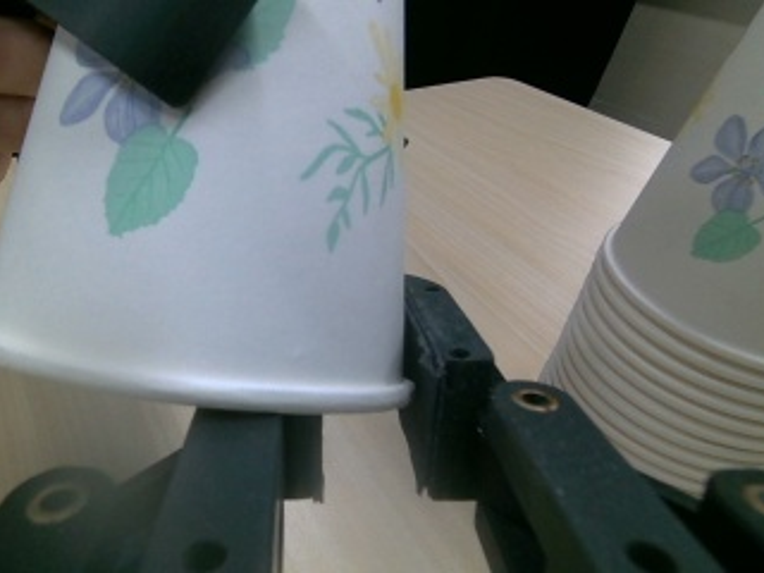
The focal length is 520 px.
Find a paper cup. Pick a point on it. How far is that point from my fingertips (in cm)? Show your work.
Where the fingertips would meet: pixel (350, 316), depth ≈ 11.2 cm
Paper cup: pixel (196, 278), depth ≈ 6.8 cm
Ahead = object depth - fingertip depth = 6.8 - 11.2 = -4.4 cm
Right of the fingertips ≈ -2.4 cm
Down from the fingertips ≈ -0.8 cm
Distance = √(ahead² + right² + down²) = √((-4.4)² + (-2.4)² + (-0.8)²) = 5.1 cm
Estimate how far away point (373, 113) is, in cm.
7.9
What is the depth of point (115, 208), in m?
0.069
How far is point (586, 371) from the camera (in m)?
0.162
